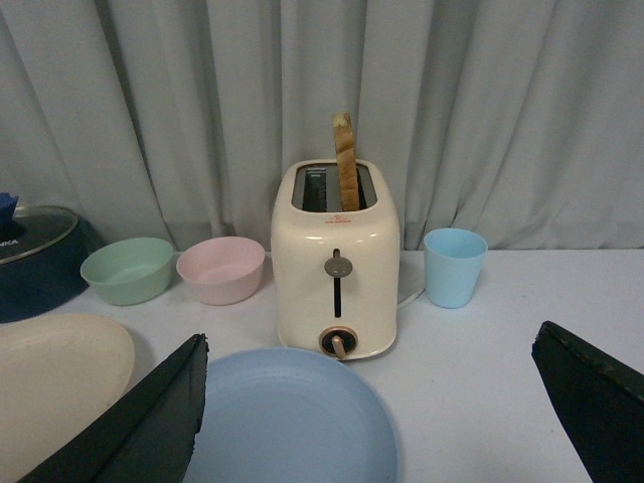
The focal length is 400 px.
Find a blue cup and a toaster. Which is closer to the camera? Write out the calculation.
Blue cup: pixel (448, 262), depth ≈ 46.5 cm
Toaster: pixel (336, 257), depth ≈ 35.0 cm
Depths: 35.0 < 46.5
Closer: toaster
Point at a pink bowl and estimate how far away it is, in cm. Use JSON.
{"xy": [219, 269], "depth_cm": 58.2}
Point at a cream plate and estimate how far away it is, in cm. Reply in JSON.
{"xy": [65, 362], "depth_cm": 43.1}
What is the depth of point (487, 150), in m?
0.513
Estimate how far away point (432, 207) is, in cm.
57.0
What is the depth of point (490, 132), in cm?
50.0
